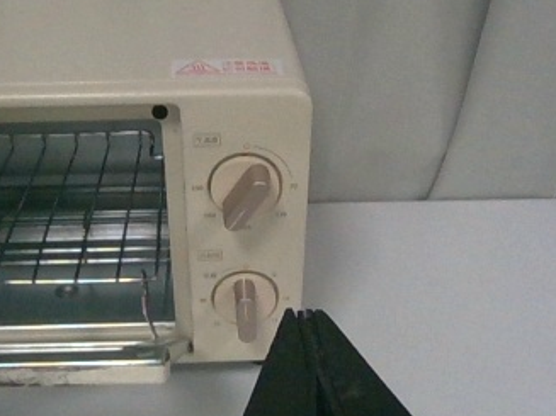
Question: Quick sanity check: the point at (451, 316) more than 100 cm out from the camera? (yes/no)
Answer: No

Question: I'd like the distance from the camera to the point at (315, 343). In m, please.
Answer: 0.091

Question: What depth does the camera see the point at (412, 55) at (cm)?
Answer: 53.0

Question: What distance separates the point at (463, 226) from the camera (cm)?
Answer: 59.0

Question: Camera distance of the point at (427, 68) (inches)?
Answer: 21.2

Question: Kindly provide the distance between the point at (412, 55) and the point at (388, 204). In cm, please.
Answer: 14.2

